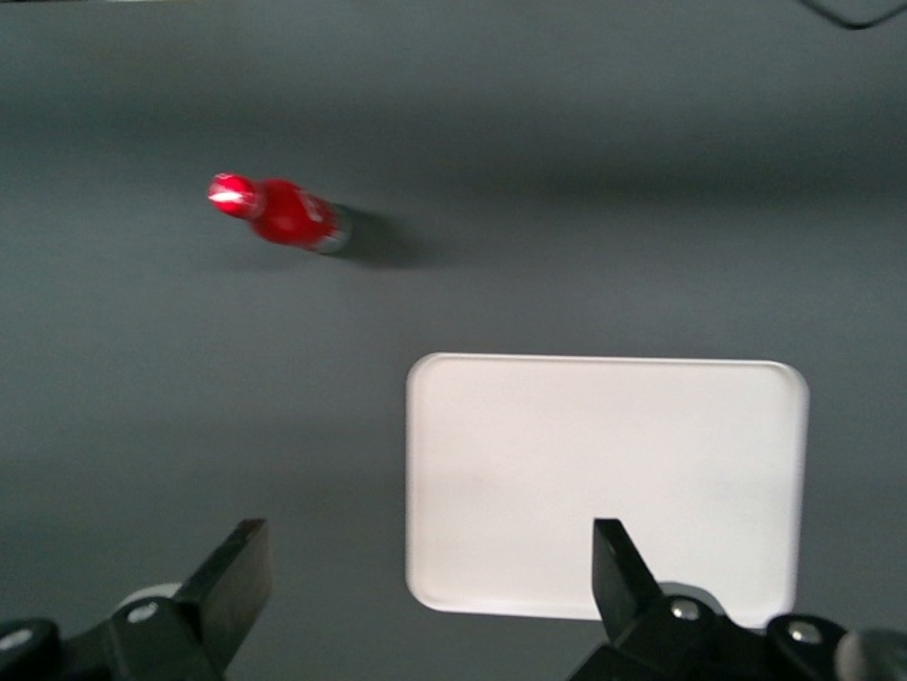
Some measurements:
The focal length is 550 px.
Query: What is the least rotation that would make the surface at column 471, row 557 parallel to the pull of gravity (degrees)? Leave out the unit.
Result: 90
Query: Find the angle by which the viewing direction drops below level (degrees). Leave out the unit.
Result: 84
